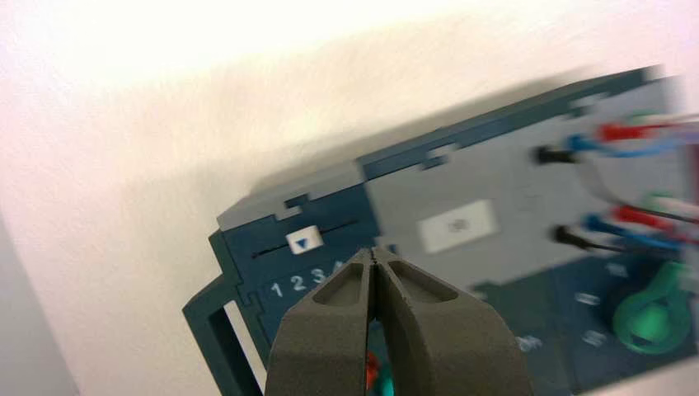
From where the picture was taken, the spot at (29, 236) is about 12.4 inches away.
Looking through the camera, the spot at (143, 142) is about 12.0 inches away.
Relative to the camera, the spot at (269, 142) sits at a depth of 12.1 inches.
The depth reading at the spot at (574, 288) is 9.8 inches.
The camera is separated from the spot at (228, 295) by 9.5 inches.
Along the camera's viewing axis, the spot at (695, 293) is 10.0 inches out.
